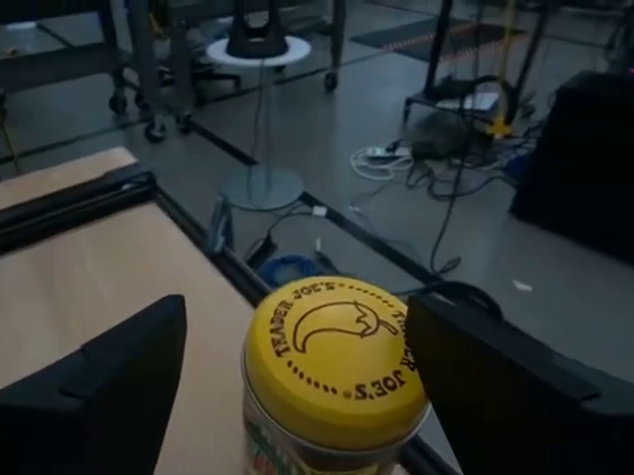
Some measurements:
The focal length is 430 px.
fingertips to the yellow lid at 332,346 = 1.4 cm
